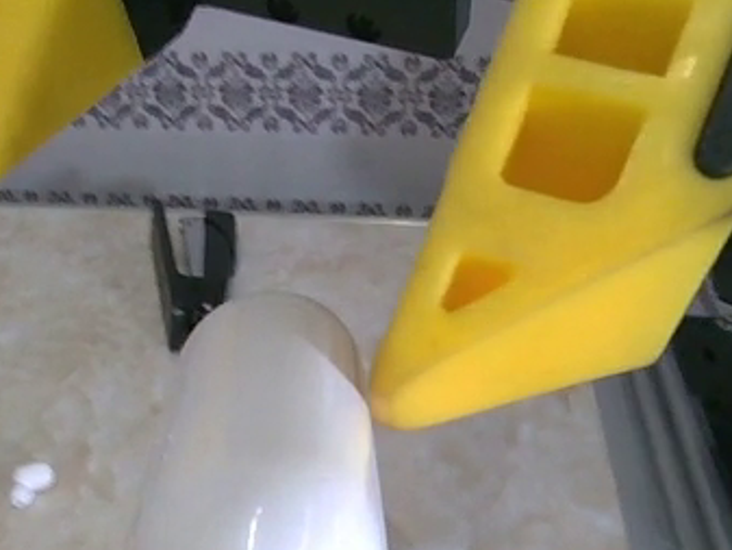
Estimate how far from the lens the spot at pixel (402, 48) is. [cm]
The spot at pixel (402, 48) sits about 15.4cm away.
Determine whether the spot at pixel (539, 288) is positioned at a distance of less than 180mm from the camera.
yes
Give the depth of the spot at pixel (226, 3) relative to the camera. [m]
The spot at pixel (226, 3) sits about 0.161m away.
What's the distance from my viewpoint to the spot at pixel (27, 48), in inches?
Roughly 4.8in.
